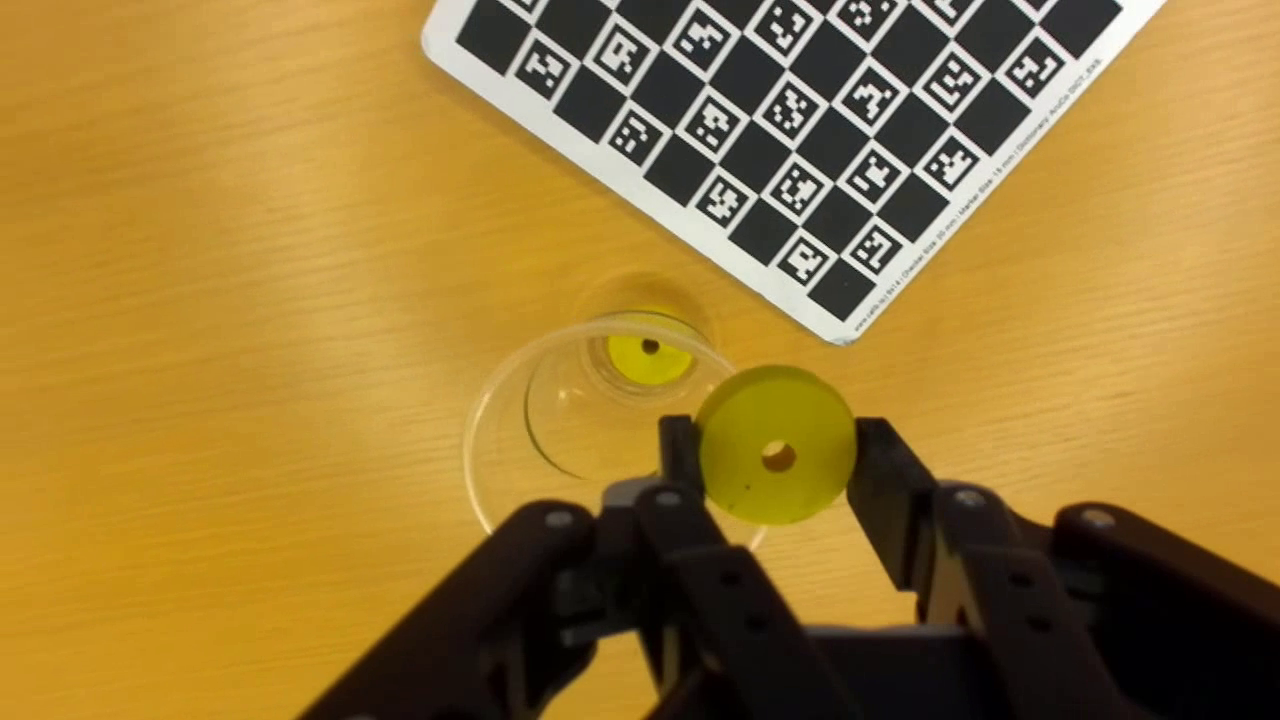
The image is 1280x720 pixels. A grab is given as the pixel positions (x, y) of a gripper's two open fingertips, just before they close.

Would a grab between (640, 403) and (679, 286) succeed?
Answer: Yes

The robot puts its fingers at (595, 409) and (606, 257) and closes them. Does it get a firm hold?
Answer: Yes

